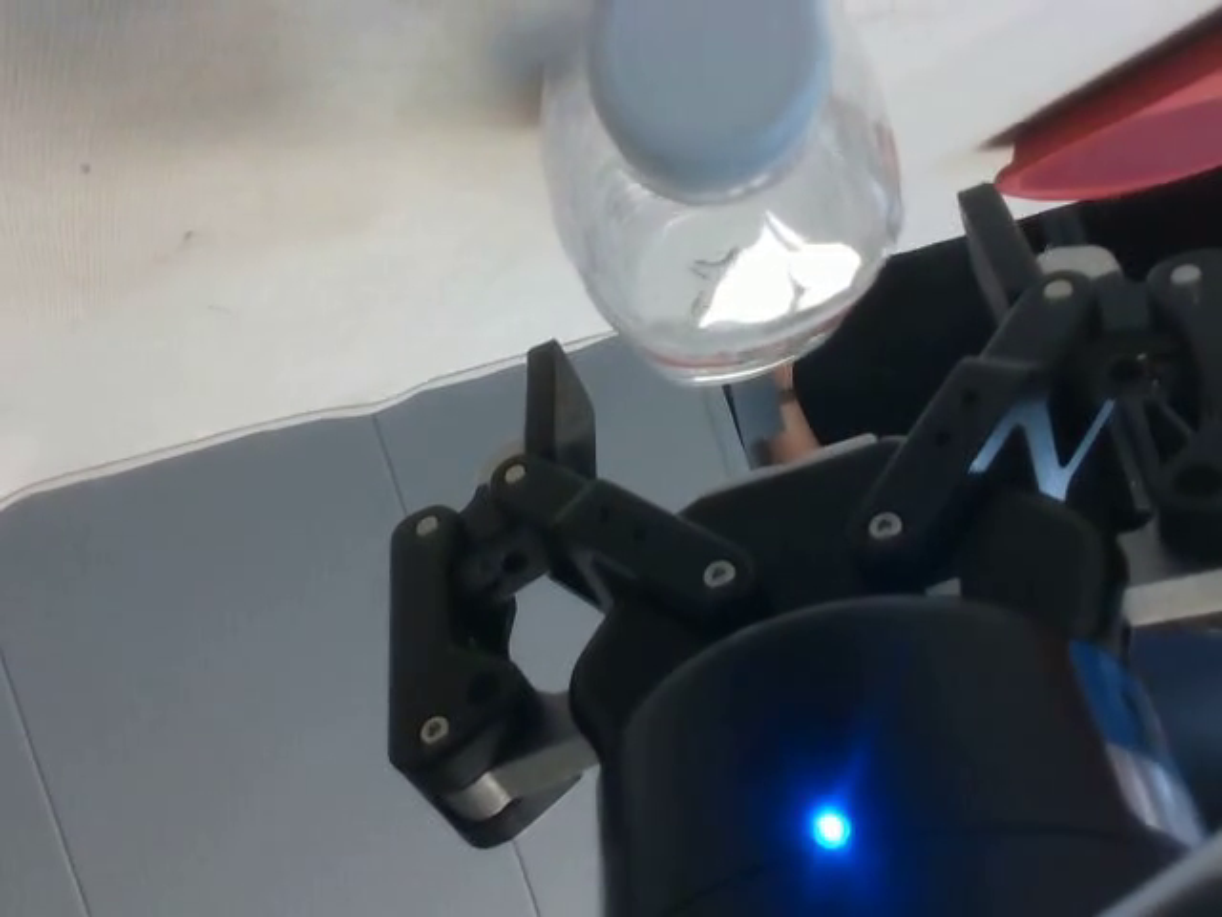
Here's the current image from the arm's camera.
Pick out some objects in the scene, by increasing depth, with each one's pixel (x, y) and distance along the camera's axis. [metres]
1. clear bottle: [724, 180], 0.155 m
2. red plastic object: [1159, 123], 0.481 m

